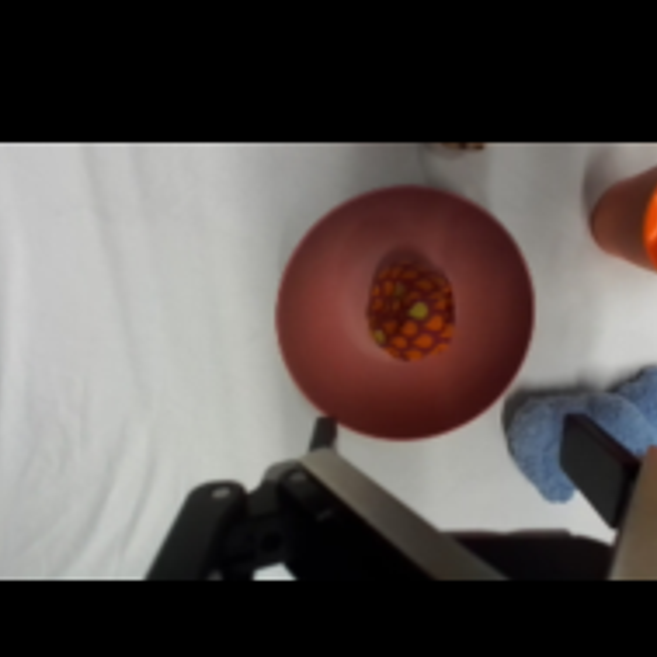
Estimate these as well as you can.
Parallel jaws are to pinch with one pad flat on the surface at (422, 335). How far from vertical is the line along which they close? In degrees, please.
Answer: 10°
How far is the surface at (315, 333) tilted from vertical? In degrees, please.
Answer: 33°
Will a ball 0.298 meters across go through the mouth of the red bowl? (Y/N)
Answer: N
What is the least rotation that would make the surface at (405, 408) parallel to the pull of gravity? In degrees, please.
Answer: 27°
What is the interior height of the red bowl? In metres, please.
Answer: 0.053 meters
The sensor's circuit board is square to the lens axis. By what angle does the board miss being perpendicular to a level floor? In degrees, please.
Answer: 77°
